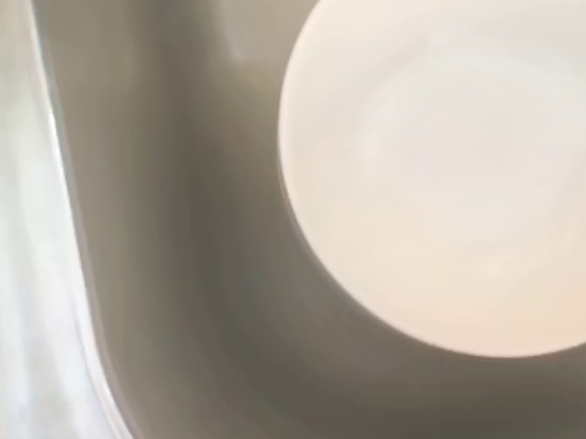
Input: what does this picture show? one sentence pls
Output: It's a blurry close-up of a round white dish inside a grey, round-cornered basin or tray.
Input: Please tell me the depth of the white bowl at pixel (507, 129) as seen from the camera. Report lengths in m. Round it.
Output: roughly 0.39 metres
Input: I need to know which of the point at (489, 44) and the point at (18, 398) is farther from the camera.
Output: the point at (489, 44)
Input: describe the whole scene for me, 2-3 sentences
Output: A round white dish, likely a bowl or plate, sits in a grey basin or tray with a rounded corner. The dish is cut off by the right side of the frame, and a pale, blurry surface shows along the left edge. The whole image is soft and out of focus.
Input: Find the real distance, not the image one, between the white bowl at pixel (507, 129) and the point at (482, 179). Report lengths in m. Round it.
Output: roughly 0.02 metres
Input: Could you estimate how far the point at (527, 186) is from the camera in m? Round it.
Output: roughly 0.39 metres
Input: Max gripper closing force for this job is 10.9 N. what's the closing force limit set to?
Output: The closing force limit is 10.9 N.
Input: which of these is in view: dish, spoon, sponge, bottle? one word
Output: Dish
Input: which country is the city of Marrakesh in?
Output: Marrakesh is in Morocco.
